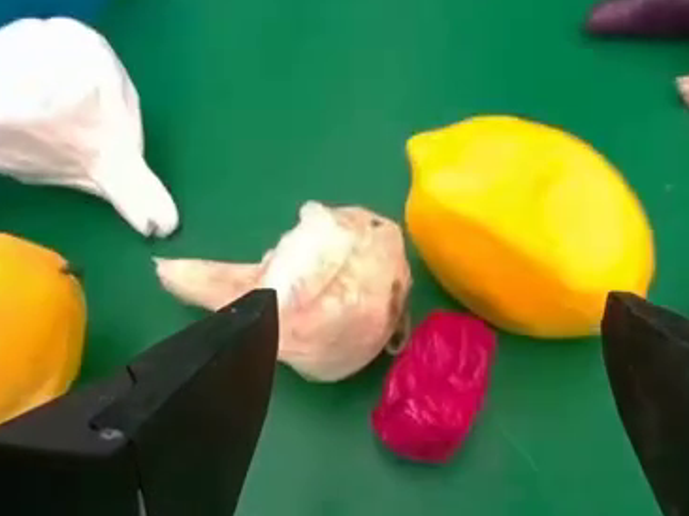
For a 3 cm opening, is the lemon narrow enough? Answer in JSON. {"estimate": false}
